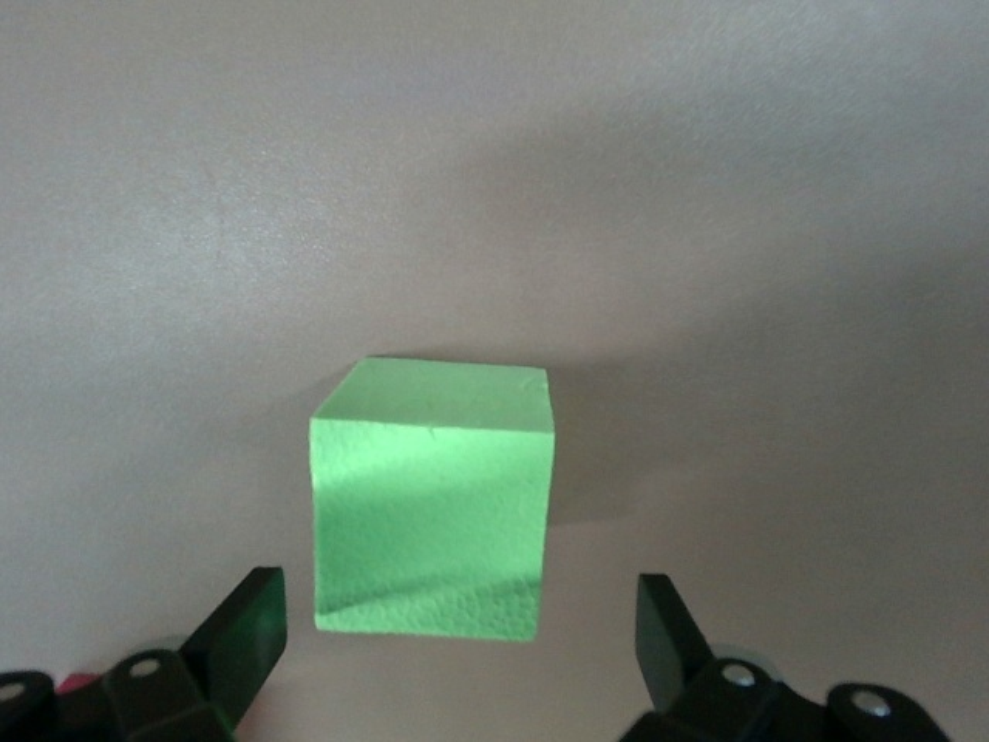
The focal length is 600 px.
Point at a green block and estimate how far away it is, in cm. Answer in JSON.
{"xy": [435, 495], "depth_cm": 14.8}
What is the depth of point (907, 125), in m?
0.181
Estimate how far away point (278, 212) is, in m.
0.185
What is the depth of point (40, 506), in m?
0.212
